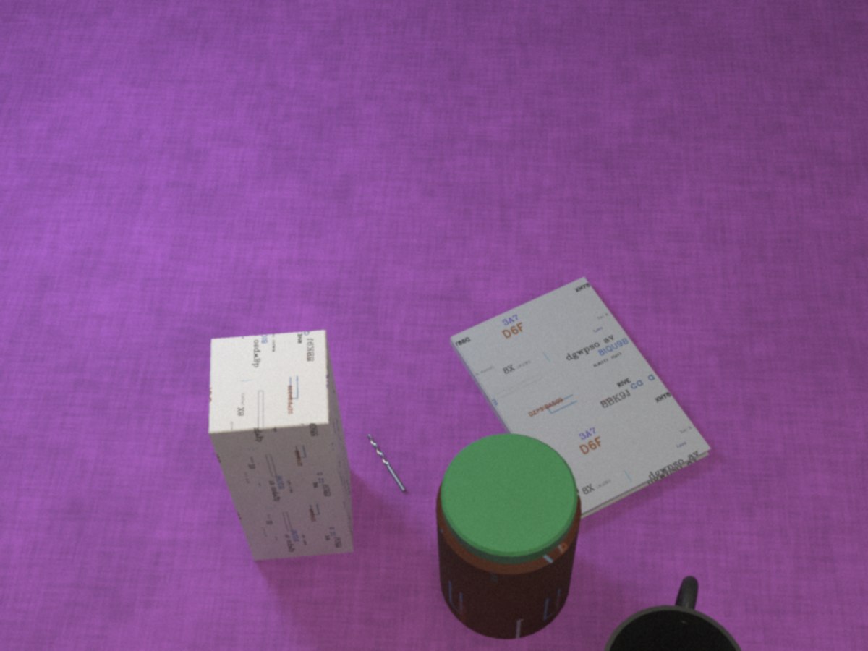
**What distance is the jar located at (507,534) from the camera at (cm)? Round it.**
about 74 centimeters

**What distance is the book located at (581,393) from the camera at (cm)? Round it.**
about 94 centimeters

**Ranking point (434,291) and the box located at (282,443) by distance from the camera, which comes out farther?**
point (434,291)

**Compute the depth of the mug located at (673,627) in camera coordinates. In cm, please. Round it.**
about 77 centimeters

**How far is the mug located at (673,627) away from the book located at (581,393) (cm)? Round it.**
about 22 centimeters

